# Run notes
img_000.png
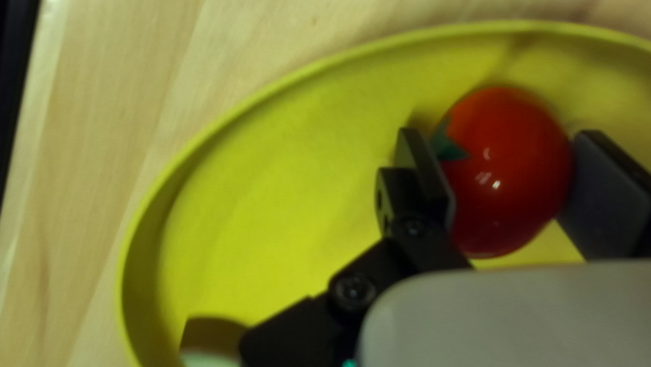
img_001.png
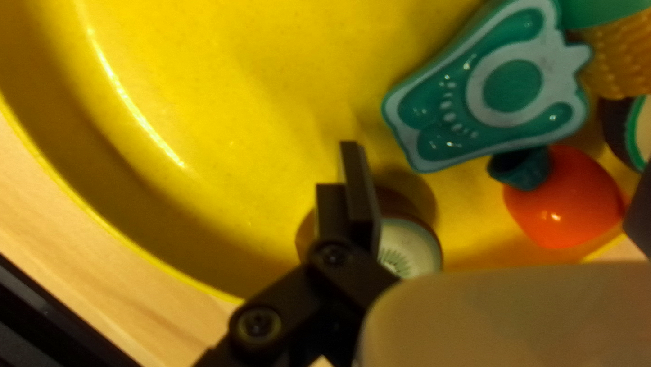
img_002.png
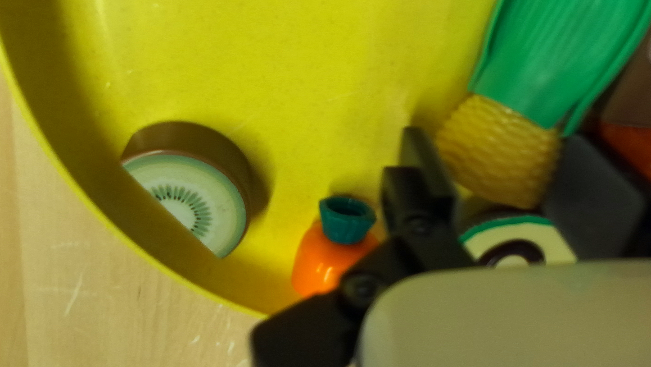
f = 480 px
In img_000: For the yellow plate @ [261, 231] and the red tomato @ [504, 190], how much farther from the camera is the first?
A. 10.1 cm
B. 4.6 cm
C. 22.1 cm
B

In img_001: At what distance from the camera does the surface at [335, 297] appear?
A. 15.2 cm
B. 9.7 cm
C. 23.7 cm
B

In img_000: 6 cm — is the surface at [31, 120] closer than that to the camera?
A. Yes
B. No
B

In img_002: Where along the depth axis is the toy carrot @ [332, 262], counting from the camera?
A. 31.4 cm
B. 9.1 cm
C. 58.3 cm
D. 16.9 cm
D

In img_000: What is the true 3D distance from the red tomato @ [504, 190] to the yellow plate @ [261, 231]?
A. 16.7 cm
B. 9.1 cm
B

